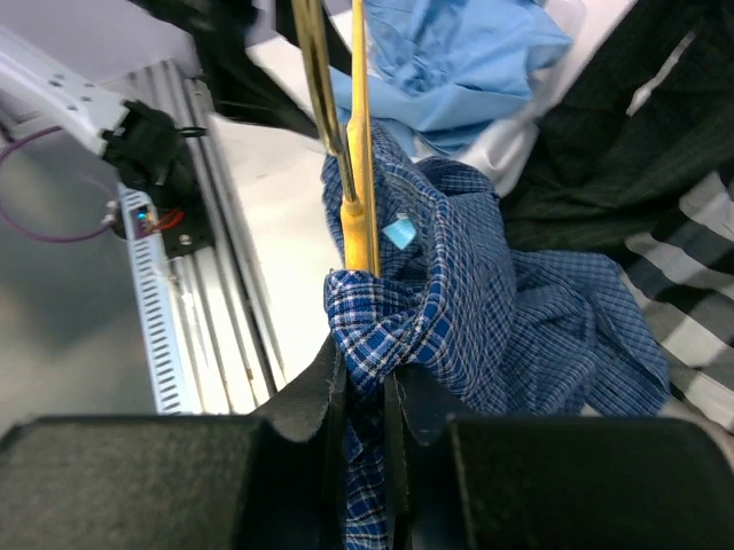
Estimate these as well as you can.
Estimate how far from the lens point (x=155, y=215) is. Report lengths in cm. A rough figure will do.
roughly 64 cm

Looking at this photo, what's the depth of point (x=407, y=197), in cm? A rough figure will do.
roughly 15 cm

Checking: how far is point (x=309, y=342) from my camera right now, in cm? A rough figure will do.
roughly 53 cm

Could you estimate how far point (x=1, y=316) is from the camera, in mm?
roughly 599 mm

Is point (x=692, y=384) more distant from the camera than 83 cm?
no

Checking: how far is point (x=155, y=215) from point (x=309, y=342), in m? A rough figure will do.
roughly 0.31 m

